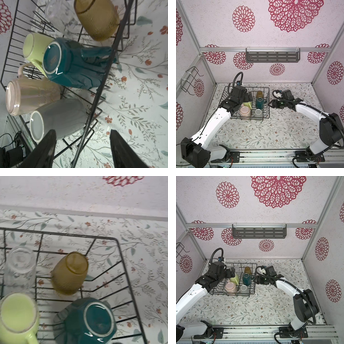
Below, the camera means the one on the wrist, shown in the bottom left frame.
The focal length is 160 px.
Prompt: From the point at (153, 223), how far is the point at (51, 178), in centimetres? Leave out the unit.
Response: 39.4

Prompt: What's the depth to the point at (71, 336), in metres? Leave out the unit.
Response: 0.270

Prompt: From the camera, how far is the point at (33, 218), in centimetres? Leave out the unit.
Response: 48.4

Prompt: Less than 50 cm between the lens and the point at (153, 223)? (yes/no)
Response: no

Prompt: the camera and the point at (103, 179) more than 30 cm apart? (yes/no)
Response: yes

